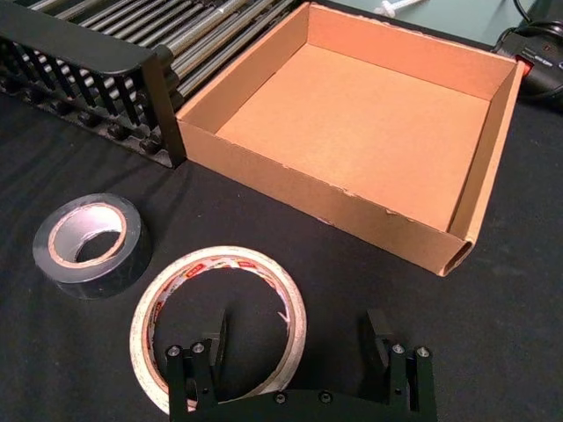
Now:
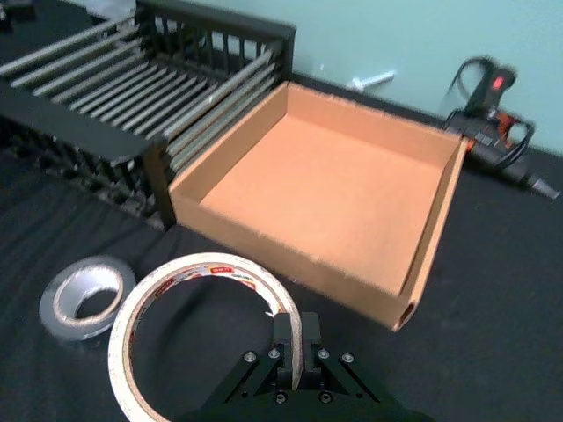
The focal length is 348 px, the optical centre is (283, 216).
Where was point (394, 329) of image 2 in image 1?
[441, 273]
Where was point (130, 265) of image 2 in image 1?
[136, 205]
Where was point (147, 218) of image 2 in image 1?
[153, 154]
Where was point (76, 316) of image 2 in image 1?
[76, 261]
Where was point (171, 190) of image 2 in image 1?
[180, 117]
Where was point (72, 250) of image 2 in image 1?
[71, 189]
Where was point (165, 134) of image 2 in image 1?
[168, 46]
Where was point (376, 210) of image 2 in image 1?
[414, 145]
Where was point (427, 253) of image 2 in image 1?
[484, 186]
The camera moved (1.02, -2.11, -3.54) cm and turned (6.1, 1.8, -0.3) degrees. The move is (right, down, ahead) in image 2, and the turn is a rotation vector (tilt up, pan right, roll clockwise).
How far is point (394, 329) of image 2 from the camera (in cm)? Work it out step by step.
Match in image 1: (441, 273)
Lens distortion: small
Corrected for the turn = (441, 273) rotated by (-6.1, -1.8, 0.3) degrees = (431, 312)
Shift in x = 431 - 394 = 37 px
Pixels from centre = 431 - 283 = 148 px
Depth = (focal length * move right - pixels from centre * move ahead) / shift = (348 * 1.02 - 148 * (-3.54)) / 37 = (354.96 - (-523.92)) / 37 = 878.88 / 37 = 23.8 cm
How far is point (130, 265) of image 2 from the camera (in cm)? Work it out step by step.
Match in image 1: (136, 205)
Lens distortion: small
Corrected for the turn = (136, 205) rotated by (-6.1, -1.8, 0.3) degrees = (123, 241)
Shift in y = 241 - 265 = -24 px
Pixels from centre = 241 - 216 = 25 px
Depth = (focal length * move down - pixels from centre * move ahead) / shift = (348 * (-2.11) - 25 * (-3.54)) / (-24) = (-734.28 - (-88.5)) / (-24) = -645.78 / (-24) = 26.9 cm
